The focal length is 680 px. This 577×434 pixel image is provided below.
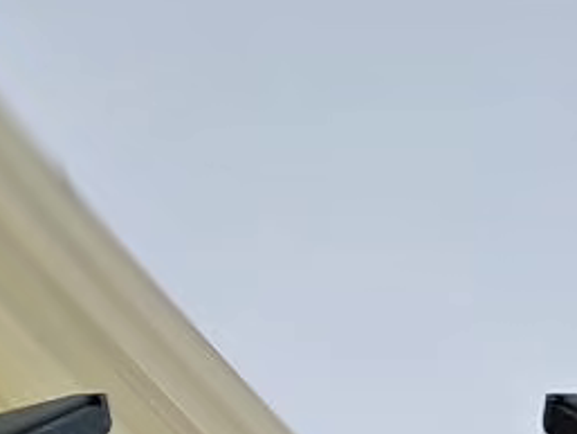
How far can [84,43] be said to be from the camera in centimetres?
57.3

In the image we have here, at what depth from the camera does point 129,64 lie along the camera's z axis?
1.869 feet

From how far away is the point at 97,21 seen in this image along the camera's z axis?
0.570 metres

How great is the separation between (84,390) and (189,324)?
0.153 m

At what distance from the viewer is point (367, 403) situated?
571mm

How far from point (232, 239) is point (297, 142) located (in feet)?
0.309

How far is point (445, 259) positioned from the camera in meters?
0.552

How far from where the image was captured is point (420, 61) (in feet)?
1.776

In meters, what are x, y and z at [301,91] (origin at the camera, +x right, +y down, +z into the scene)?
(0.011, -0.095, 0.556)

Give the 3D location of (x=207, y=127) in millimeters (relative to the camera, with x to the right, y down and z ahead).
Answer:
(-63, -68, 567)

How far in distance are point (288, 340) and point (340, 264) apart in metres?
0.080

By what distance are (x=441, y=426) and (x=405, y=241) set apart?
0.165 metres

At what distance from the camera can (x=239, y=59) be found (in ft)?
1.837

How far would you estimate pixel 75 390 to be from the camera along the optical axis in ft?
1.394

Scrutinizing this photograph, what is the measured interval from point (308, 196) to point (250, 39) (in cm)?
12.5

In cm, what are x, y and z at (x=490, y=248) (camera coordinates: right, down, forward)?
(16.3, 2.5, 54.6)

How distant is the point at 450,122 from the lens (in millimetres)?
543

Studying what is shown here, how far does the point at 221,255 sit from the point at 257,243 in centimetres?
3.2
